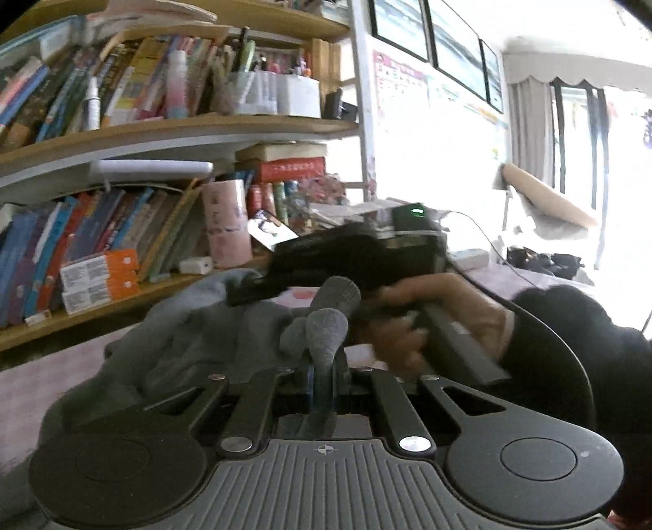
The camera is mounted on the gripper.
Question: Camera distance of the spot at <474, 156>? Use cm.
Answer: Around 199.5 cm.

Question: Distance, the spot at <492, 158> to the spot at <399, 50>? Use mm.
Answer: It's about 1566 mm.

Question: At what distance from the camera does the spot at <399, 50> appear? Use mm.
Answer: That's 1183 mm.

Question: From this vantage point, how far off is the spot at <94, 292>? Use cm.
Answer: The camera is 39.7 cm from the spot at <94, 292>.

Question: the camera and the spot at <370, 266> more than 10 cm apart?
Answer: yes

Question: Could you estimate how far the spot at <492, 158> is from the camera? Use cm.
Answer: Roughly 228.1 cm from the viewpoint.

